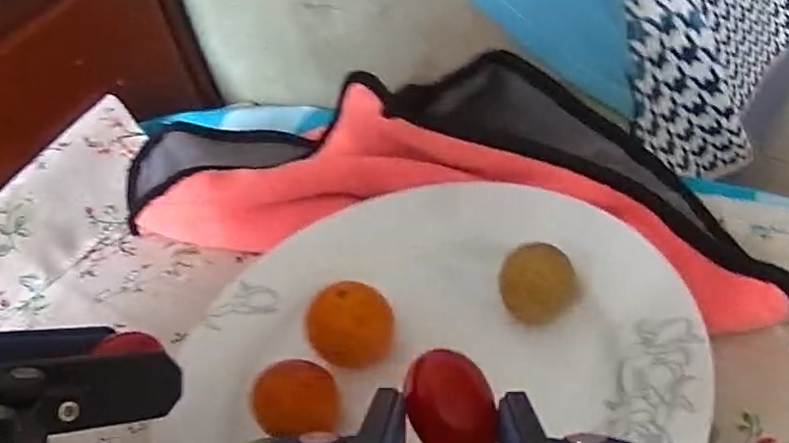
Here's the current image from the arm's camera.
**Question:** With the gripper camera view in mind, would the orange at pixel (351,314) be narrower than 2 cm? Return a boolean.
**Answer:** false

**Question:** With respect to the orange at pixel (351,314), is the plate at pixel (625,366) on the right or the left as seen in the photo?
**Answer:** right

